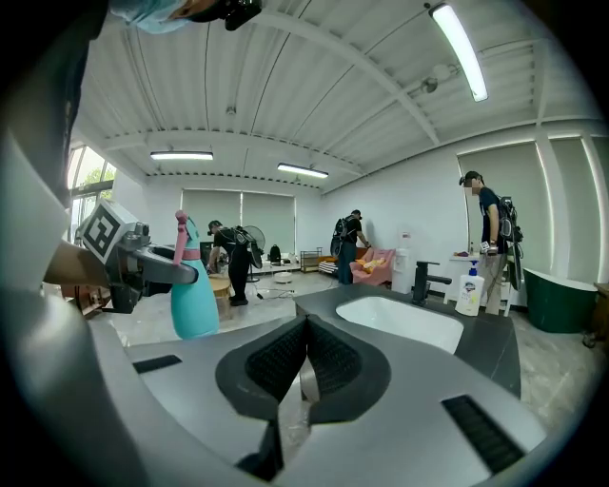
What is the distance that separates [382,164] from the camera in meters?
2.837

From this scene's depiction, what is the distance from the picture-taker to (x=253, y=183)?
400.7 centimetres

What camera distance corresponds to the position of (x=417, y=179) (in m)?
2.312

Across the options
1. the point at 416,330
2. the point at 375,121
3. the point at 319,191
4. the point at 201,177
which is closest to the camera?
the point at 416,330

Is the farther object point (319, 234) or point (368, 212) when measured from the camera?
point (319, 234)

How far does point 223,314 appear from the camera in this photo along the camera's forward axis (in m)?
1.791

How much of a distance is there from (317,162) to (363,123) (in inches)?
48.15

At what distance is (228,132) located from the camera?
76.80 inches

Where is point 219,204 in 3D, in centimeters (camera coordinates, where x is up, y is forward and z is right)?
(116.3, 372.2, -255.3)

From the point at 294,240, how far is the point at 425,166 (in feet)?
13.216

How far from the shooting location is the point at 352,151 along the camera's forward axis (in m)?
2.696

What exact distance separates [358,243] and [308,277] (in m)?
1.648

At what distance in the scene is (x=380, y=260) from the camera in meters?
2.525

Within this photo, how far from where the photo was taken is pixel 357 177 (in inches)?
139.74

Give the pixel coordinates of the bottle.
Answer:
(195, 305)

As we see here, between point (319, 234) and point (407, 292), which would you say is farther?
point (319, 234)

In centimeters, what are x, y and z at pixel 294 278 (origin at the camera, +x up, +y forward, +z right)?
(-94.3, 386.7, -34.7)

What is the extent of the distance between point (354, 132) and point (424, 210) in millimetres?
1942
